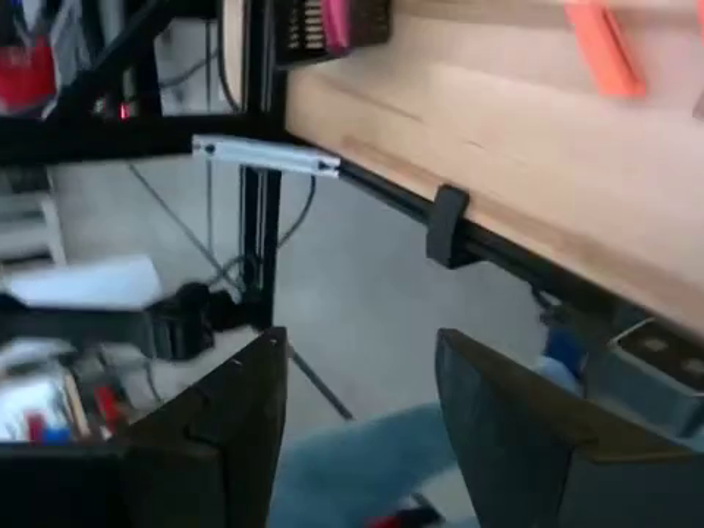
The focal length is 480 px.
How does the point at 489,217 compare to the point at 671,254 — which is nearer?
the point at 671,254

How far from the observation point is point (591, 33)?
0.804 ft

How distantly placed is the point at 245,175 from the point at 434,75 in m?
0.284

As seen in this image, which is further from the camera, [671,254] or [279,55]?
[279,55]

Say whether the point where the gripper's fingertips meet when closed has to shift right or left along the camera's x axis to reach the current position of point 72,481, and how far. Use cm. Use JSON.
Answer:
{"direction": "left", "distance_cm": 2.3}

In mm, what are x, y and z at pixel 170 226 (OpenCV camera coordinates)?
(-1419, -293, 3632)

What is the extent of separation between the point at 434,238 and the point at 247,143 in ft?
0.739

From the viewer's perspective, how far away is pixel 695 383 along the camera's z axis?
0.219m

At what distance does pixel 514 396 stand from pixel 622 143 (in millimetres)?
241

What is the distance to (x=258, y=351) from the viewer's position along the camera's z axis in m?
0.090

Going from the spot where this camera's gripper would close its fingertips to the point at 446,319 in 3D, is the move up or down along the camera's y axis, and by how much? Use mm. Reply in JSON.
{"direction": "down", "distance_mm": 156}

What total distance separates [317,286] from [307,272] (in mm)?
95

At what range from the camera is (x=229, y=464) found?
0.061m

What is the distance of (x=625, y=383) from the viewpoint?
233 mm

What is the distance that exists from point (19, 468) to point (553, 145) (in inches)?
12.18

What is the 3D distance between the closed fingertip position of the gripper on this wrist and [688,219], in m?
0.218

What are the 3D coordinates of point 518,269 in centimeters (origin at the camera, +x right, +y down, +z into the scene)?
(11.2, 0.3, 33.1)

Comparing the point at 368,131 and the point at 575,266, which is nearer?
the point at 575,266

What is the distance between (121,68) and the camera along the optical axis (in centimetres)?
40.7

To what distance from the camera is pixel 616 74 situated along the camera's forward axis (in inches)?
9.55

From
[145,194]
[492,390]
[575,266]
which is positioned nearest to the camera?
[492,390]

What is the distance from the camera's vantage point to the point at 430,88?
0.359m

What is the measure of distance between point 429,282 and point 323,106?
3.809 feet

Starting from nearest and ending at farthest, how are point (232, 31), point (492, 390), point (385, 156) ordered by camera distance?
point (492, 390)
point (385, 156)
point (232, 31)

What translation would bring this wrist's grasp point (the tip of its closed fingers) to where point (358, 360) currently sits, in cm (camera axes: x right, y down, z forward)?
(2.2, 38.4, 190.0)

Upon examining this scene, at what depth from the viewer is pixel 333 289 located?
2.052m

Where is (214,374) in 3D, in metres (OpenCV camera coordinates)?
(-0.023, 0.019, 0.079)
